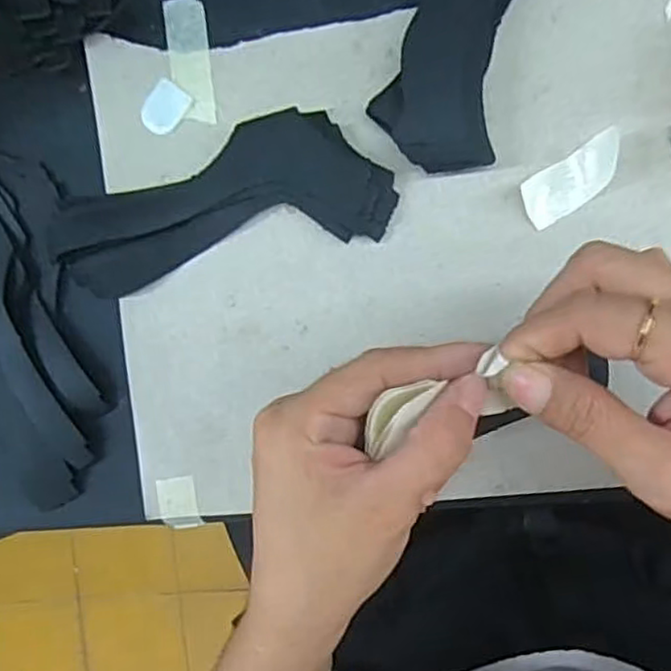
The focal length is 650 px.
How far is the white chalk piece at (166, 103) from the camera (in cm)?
37.2
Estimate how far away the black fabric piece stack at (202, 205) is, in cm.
36.4
